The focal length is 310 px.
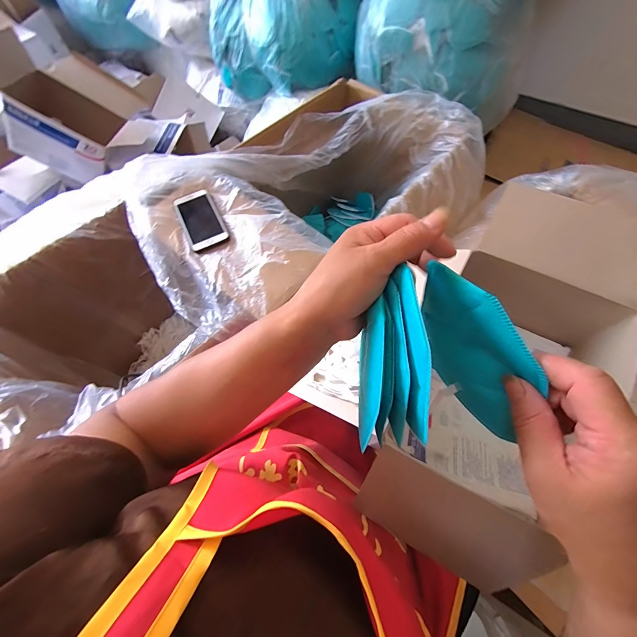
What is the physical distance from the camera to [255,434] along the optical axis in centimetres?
43.8

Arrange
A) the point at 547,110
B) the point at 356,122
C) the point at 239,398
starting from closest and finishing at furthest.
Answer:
1. the point at 239,398
2. the point at 356,122
3. the point at 547,110

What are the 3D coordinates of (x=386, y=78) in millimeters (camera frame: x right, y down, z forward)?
(231, -822, 1054)

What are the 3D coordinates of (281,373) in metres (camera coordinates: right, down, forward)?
(-0.030, 0.044, 0.249)

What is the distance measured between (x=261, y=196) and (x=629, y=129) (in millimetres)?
1761

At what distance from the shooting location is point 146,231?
0.615m

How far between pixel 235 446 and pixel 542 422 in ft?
1.175

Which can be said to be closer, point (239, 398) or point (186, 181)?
point (239, 398)

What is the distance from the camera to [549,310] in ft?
1.421

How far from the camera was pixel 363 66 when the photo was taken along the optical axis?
3.468 feet

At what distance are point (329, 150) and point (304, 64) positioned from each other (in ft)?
1.819

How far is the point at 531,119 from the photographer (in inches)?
56.11

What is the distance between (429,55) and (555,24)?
0.702 m

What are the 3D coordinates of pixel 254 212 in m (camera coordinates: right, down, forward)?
(-0.137, -0.227, 0.658)

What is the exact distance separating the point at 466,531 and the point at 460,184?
0.763 m

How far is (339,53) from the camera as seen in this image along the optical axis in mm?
1144

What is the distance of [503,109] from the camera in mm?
1190

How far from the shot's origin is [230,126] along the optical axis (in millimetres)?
1467

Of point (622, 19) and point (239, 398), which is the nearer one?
point (239, 398)

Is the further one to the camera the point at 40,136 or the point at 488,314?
the point at 40,136

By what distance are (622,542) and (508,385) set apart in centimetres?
8.9

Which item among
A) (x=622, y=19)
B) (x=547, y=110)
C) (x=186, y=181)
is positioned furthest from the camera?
(x=547, y=110)

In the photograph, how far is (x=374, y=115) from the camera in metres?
0.862
